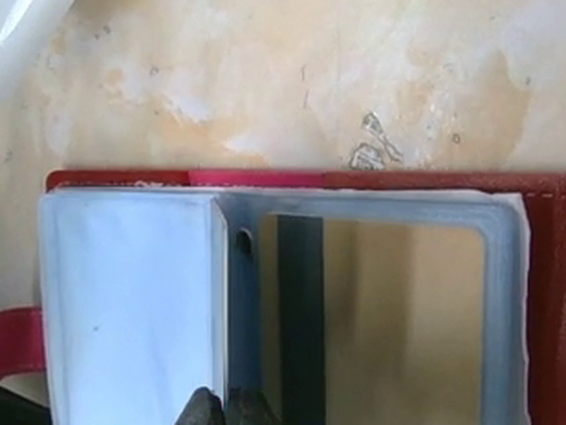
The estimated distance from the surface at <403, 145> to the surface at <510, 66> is 2.5 centimetres.
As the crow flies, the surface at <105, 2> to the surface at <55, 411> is 11.3 centimetres.
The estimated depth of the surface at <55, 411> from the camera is 21.8 centimetres.
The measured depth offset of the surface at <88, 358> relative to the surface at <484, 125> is 6.6 centimetres.
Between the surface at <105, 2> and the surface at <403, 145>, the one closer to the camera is the surface at <403, 145>.
